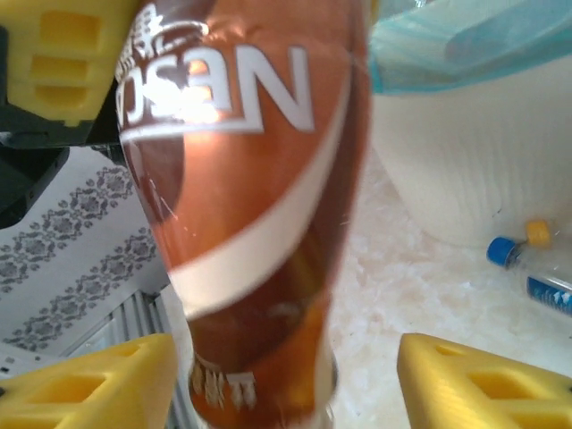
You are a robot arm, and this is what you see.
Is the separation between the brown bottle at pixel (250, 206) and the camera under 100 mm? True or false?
True
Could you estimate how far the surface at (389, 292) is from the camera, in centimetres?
Around 44.7 cm
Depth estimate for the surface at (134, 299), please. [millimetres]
Around 727 mm
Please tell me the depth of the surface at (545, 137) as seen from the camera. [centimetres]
Around 30.7 cm
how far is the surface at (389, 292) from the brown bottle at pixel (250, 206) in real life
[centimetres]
Around 42.2 cm
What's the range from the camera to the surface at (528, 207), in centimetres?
Around 36.6 cm
